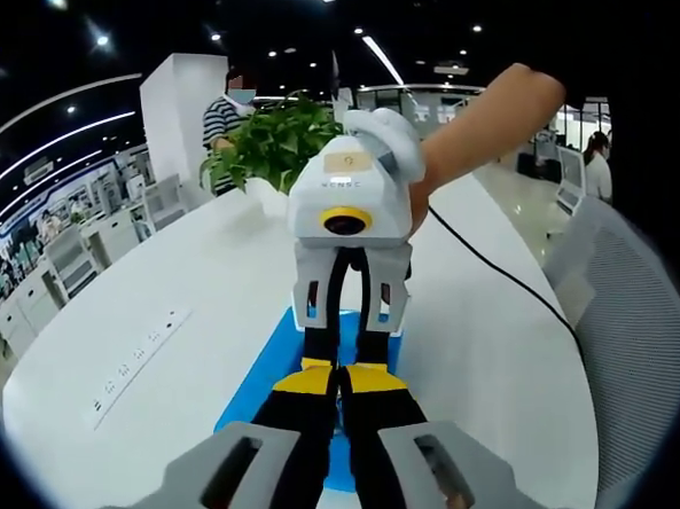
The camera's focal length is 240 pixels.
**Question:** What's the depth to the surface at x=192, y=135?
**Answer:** 236.8 cm

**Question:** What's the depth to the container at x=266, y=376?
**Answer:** 20.0 cm

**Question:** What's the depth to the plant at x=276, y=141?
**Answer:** 49.5 cm

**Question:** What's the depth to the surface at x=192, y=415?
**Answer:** 18.3 cm

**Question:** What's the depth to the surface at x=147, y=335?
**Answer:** 29.1 cm

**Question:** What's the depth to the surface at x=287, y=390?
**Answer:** 7.9 cm

